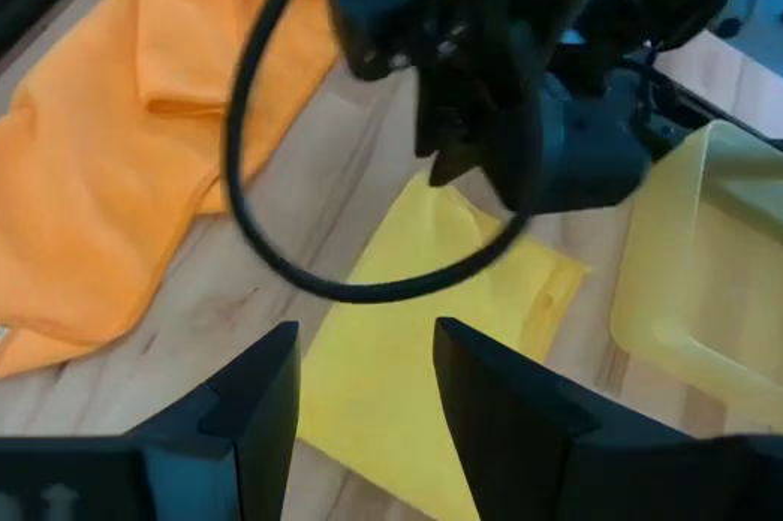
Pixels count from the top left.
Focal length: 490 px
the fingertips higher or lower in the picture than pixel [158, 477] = higher
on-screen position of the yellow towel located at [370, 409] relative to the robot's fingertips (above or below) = below
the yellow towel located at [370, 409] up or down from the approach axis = down
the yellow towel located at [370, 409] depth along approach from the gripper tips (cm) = 15.8
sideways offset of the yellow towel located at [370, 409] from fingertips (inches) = right by 0.8
